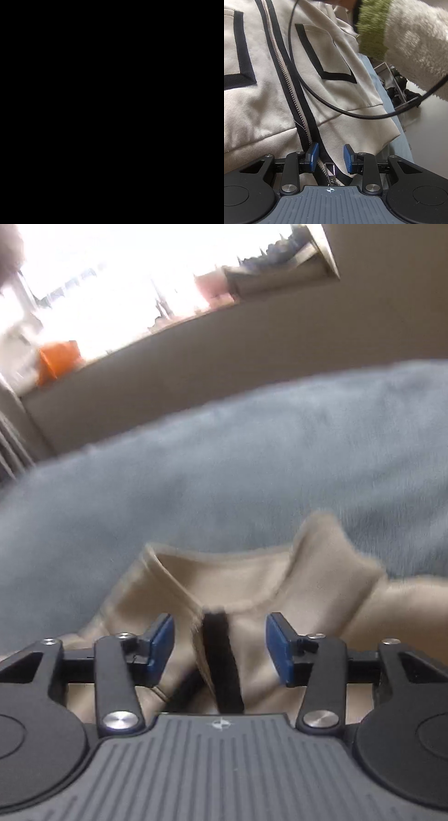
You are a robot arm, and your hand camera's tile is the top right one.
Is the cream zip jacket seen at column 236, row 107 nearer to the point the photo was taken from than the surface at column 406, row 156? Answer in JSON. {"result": true}
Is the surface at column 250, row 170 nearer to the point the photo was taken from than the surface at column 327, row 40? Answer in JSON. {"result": true}
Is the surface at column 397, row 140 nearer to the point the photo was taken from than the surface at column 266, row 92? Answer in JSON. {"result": false}
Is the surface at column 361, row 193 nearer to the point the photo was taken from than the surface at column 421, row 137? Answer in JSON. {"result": true}
